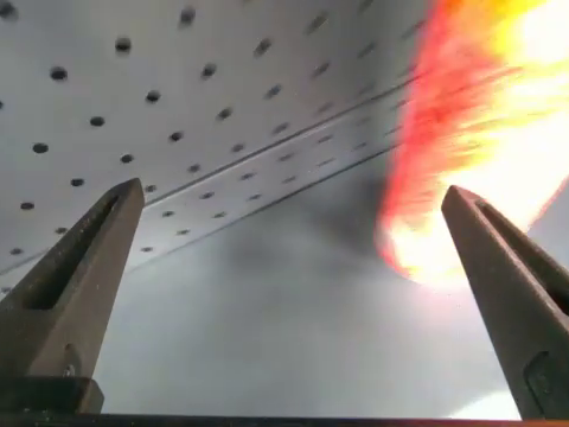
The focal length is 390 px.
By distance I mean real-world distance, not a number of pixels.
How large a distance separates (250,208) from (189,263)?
0.165 ft

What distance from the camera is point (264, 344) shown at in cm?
20.9

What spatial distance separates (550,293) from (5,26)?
0.157 meters

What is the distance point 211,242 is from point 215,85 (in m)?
0.107

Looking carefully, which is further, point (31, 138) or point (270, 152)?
point (270, 152)

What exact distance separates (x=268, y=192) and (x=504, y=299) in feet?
0.513

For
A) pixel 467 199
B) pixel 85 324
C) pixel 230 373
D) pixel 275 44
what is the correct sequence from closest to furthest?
pixel 85 324 → pixel 467 199 → pixel 275 44 → pixel 230 373

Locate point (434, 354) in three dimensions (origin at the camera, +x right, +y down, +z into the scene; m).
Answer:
(0.075, 0.071, 0.198)

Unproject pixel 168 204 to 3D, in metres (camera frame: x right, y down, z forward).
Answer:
(-0.062, -0.005, 0.203)

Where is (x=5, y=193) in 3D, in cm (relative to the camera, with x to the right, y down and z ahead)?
(-11.4, -0.8, 15.1)

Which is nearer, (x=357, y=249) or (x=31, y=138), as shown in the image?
(x=31, y=138)

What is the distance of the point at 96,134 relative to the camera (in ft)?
0.489

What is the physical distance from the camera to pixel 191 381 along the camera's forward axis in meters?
0.204

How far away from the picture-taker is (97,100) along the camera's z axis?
13.8cm

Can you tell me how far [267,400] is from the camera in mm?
196

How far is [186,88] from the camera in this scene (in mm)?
152

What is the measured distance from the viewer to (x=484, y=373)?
19.4 centimetres

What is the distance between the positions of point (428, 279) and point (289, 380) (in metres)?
0.090

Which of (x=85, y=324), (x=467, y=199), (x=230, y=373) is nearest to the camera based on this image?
(x=85, y=324)

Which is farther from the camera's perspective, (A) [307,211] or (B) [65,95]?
(A) [307,211]

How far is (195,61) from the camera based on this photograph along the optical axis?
144 mm

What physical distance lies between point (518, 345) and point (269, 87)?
13.2 centimetres

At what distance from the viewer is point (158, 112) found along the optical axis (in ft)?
0.506
